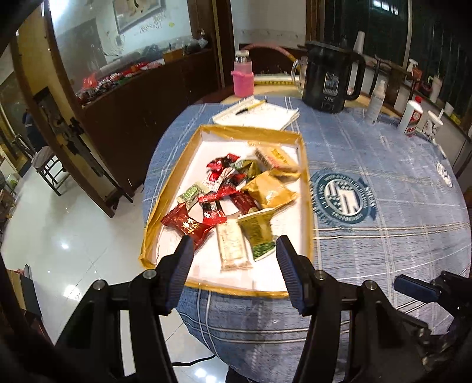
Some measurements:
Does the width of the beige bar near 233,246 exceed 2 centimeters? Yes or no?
Yes.
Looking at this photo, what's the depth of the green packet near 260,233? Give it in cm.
23.5 centimeters.
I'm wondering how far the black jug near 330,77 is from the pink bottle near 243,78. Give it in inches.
12.0 inches.
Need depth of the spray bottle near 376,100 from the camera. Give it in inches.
14.8 inches.
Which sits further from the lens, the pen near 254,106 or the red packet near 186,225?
The pen.
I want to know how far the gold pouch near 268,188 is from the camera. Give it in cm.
27.5 centimeters.
